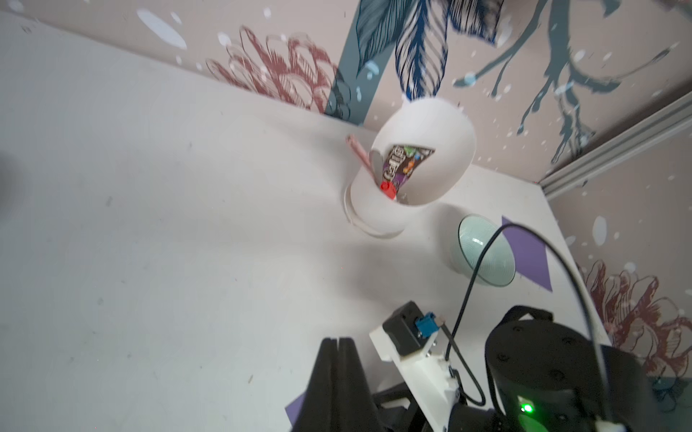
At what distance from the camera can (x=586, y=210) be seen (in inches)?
24.22

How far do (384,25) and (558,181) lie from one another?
2.064 feet

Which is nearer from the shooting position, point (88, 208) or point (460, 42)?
point (88, 208)

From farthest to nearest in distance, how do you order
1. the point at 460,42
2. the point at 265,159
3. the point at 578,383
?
the point at 460,42 → the point at 265,159 → the point at 578,383

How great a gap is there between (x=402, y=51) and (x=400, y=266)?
1.140ft

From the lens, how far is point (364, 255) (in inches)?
14.76

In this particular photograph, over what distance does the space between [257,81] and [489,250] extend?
1.673ft

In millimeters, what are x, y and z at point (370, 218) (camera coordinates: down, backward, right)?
(10, -350, 42)

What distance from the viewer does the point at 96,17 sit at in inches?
14.50

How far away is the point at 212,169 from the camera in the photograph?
352 mm

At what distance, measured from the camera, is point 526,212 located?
581 millimetres

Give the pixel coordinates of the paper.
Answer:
[296,407]

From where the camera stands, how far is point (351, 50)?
42.2 cm

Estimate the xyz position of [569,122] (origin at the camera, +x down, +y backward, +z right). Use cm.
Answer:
(-19.2, -56.2, 52.8)

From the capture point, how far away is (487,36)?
1.353ft

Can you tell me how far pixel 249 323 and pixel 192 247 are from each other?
0.111m

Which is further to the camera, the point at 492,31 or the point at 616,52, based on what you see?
the point at 616,52

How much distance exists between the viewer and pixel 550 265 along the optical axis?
52.3 centimetres
